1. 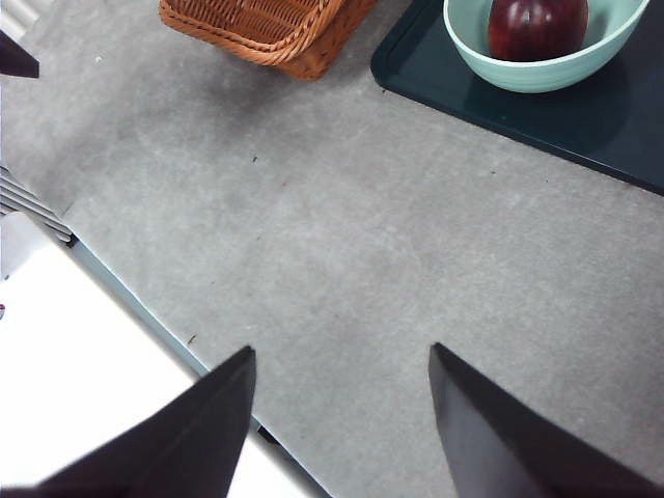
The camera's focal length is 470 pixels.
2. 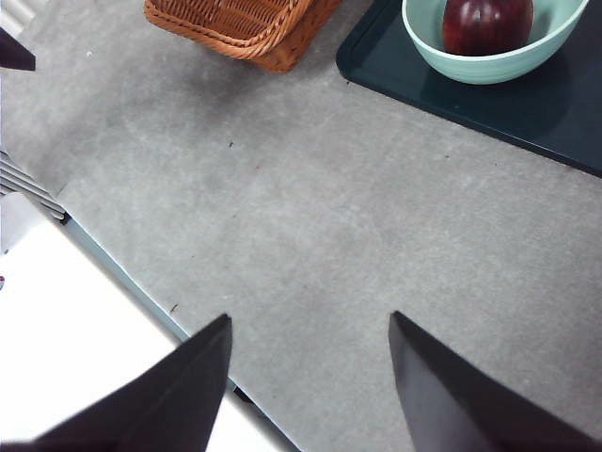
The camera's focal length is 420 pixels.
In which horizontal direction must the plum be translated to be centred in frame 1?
left
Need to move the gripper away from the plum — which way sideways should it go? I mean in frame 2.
left
